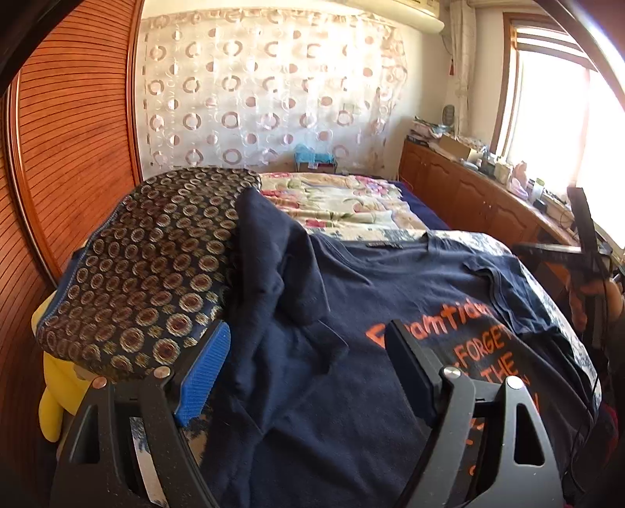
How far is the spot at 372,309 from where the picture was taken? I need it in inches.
About 9.4 inches.
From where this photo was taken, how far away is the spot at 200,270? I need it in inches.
About 6.4 inches.
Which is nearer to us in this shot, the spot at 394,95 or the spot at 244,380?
The spot at 244,380.
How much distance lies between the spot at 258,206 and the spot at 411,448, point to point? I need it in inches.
About 8.6 inches.
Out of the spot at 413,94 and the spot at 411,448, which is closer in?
The spot at 411,448.
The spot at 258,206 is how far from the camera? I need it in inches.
About 6.9 inches.
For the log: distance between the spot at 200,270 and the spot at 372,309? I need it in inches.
About 6.6 inches.
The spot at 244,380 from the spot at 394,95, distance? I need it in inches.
About 88.7 inches.
